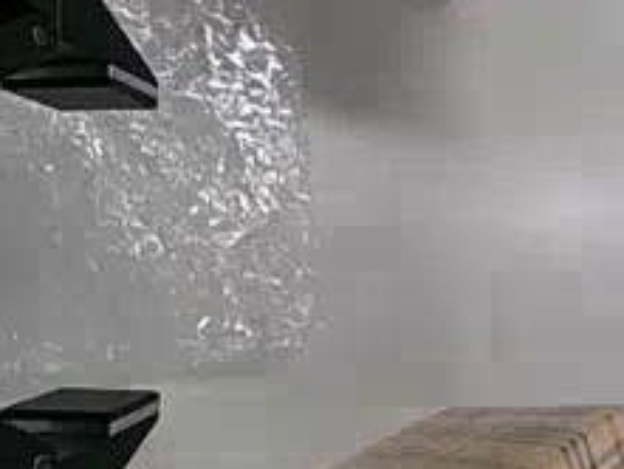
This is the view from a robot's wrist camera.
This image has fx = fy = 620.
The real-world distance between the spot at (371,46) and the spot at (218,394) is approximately 19.3 cm.
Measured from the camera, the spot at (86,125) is 24.1 cm away.
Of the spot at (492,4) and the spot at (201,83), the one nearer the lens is the spot at (201,83).
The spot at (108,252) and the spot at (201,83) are 8.1 cm apart.
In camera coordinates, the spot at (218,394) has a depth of 25.1 cm.
